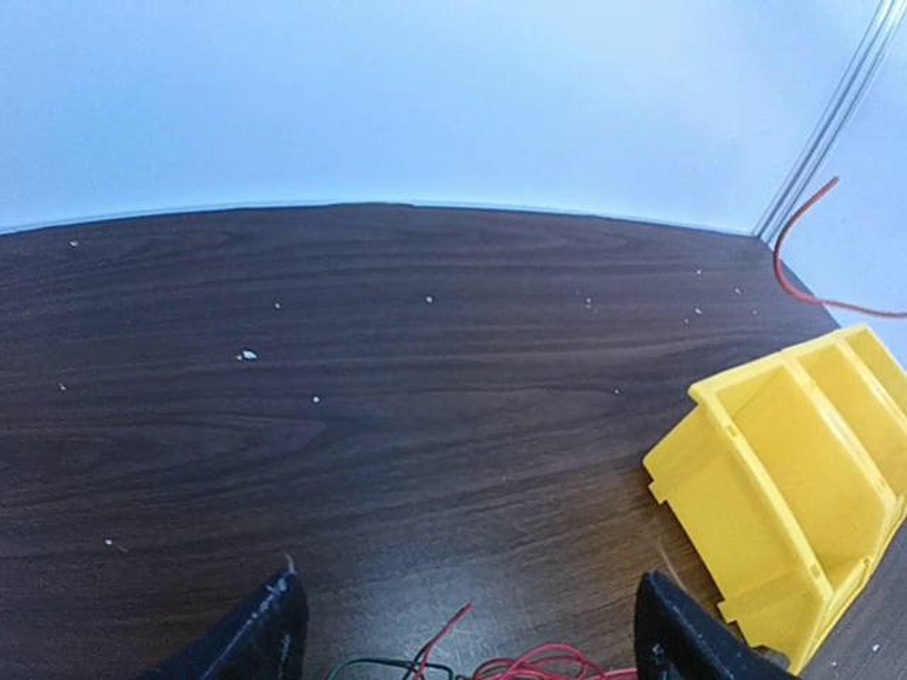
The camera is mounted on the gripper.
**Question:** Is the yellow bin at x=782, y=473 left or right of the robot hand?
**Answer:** Right

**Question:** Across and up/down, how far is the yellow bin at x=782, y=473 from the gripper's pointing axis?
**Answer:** Right: 23.0 cm, down: 11.3 cm

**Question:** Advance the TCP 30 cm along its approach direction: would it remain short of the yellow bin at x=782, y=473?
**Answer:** No

